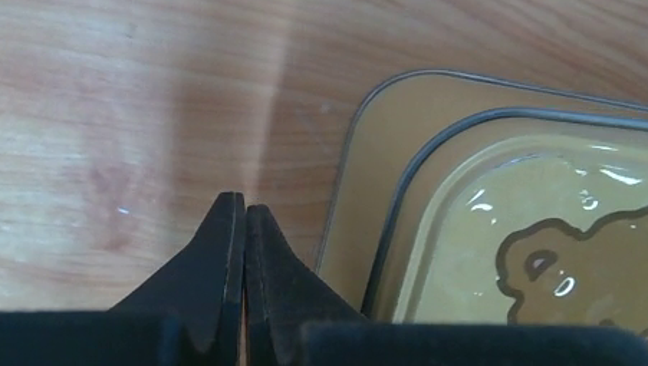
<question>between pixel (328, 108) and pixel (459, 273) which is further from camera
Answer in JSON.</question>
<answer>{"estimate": "pixel (328, 108)"}</answer>
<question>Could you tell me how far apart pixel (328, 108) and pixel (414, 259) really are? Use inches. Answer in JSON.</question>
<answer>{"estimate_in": 2.4}</answer>
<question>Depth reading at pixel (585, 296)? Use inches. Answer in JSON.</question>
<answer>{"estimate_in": 4.7}</answer>
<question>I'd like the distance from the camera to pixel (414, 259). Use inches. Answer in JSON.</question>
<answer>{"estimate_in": 4.4}</answer>
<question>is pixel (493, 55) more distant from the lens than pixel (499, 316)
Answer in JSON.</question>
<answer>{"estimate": true}</answer>
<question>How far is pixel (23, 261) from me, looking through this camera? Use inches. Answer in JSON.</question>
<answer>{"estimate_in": 6.3}</answer>
